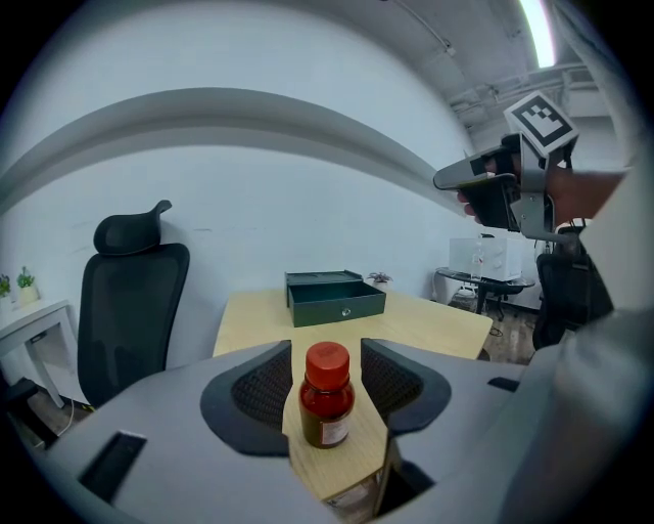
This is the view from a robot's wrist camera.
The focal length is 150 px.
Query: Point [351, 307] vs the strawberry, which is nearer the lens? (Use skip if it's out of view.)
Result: skip
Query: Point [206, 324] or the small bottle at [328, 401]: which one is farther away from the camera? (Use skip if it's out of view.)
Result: Point [206, 324]
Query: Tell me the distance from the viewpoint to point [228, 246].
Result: Approximately 51.9cm
